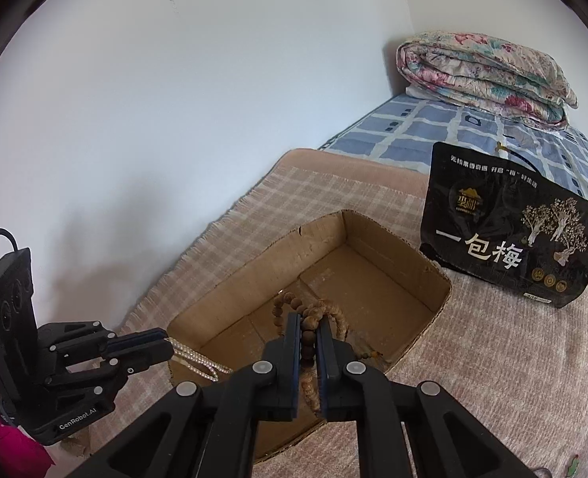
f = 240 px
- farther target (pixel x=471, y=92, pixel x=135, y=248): pixel x=471, y=92
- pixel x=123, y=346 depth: 5.4 inches
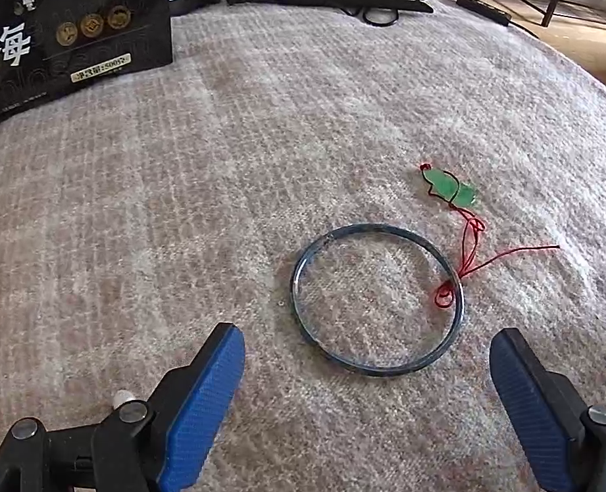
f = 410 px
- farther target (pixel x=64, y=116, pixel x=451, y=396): pixel x=64, y=116
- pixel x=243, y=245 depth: 6.9 inches
